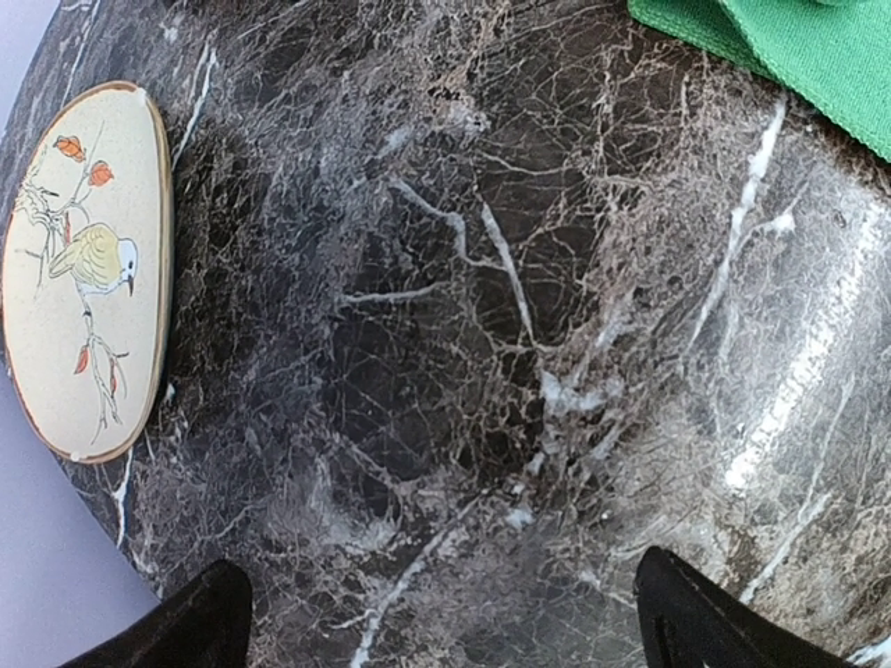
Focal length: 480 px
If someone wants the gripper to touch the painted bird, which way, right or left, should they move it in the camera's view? left
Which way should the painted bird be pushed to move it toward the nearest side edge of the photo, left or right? left
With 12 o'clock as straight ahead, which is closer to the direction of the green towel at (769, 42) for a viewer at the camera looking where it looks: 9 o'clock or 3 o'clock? 3 o'clock
